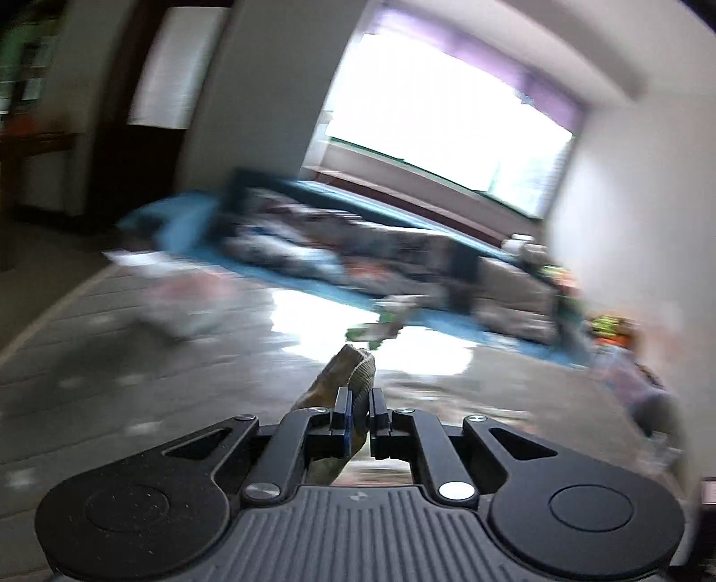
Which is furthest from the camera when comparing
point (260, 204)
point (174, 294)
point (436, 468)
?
point (260, 204)

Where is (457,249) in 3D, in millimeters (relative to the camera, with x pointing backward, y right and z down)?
(-1932, 588, -396)

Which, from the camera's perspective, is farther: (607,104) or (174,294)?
(607,104)

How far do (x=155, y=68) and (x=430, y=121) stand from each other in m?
2.260

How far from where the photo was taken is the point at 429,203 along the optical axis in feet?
8.234

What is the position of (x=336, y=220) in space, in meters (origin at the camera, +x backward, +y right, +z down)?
(-1.750, -0.129, -0.512)

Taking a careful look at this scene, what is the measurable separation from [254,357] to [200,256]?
3.832 ft

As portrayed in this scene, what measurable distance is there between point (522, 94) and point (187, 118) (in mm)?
2668

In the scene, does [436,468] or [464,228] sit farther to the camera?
[464,228]

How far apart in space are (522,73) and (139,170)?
10.534 ft

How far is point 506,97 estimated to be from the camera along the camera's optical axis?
2228 millimetres

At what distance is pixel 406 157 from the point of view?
250.8 cm

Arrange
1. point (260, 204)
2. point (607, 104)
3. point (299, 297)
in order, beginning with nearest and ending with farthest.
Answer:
point (299, 297), point (260, 204), point (607, 104)

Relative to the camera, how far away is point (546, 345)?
1.845 m

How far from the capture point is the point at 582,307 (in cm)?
208.7

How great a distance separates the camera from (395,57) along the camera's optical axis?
208.6 centimetres

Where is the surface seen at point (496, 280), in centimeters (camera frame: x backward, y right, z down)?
(-195.8, 85.9, -21.7)

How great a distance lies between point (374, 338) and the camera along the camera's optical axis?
0.548m

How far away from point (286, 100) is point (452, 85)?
149.0 centimetres

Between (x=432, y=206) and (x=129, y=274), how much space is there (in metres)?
2.252

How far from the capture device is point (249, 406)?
348 millimetres

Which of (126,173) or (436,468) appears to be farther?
(126,173)

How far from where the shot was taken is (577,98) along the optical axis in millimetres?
2080
